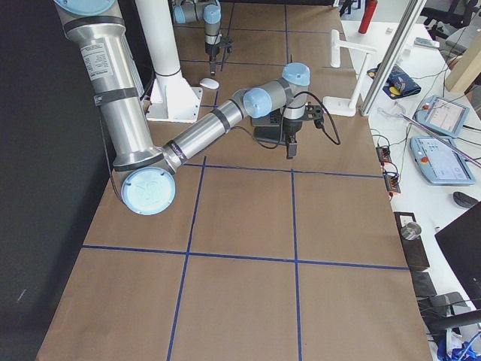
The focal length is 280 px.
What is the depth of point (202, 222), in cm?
109.2
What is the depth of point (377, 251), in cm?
102.9
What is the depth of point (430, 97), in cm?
163.9
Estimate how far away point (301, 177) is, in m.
1.222
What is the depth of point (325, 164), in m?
1.262
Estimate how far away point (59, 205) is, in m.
1.035
